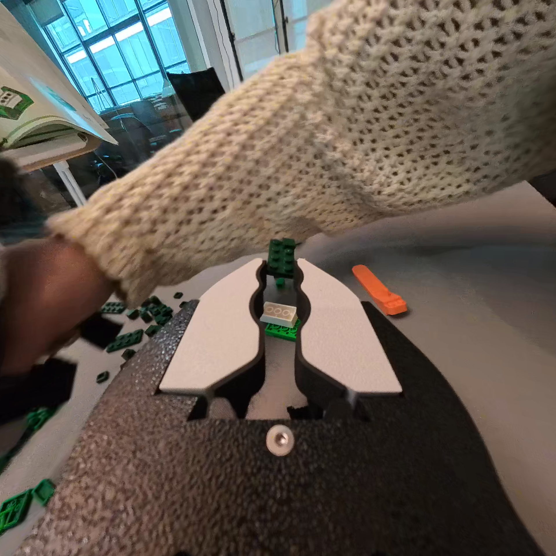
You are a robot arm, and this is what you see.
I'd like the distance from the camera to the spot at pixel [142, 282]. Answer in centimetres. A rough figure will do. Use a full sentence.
The range from the camera to the spot at pixel [142, 282] is 16 cm.
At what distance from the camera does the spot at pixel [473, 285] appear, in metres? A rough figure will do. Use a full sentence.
The spot at pixel [473, 285] lies at roughly 0.21 m from the camera.
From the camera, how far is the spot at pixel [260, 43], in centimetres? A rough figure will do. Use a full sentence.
The z-distance from the camera to the spot at pixel [260, 43] is 348 cm.
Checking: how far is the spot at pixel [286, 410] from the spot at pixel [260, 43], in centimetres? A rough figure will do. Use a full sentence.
The Euclidean distance from the spot at pixel [286, 410] to the spot at pixel [260, 43] measures 490 cm.
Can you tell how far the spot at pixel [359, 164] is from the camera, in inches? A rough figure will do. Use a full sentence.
The depth of the spot at pixel [359, 164] is 6 in.
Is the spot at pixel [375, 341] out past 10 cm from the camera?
No.
